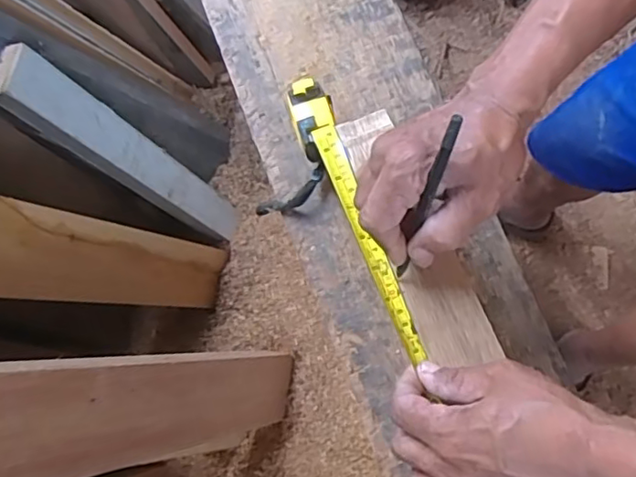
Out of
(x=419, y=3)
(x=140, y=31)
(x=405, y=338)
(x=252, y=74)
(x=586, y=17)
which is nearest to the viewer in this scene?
(x=586, y=17)

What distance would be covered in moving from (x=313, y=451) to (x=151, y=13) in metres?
0.747

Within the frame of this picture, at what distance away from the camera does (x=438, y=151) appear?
1.253 feet

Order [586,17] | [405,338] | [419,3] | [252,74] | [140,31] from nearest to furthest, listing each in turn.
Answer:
[586,17] < [405,338] < [252,74] < [140,31] < [419,3]

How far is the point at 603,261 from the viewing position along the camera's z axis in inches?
46.06

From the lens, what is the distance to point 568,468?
1.146 feet

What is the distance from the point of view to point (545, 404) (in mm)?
358

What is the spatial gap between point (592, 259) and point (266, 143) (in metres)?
0.828

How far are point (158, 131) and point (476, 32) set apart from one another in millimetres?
700

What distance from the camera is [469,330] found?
1.444 ft

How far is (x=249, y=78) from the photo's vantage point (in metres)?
0.606

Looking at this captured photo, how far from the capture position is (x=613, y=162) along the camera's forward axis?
68.1 centimetres

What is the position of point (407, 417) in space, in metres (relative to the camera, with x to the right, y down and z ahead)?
(0.058, 0.117, 0.395)

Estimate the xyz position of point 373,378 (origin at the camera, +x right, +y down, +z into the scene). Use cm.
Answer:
(4.9, 12.4, 53.6)

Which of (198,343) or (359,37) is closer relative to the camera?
(359,37)

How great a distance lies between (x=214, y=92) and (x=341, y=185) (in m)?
0.749

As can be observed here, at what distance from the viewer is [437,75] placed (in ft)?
4.020

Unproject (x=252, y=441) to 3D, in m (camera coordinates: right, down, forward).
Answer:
(-0.103, 0.321, 0.949)

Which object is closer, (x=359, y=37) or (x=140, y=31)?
(x=359, y=37)

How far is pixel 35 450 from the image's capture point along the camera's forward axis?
51.1cm

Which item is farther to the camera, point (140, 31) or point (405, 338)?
point (140, 31)

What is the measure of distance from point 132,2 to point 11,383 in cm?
68.8

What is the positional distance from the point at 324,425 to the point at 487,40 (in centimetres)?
84.0
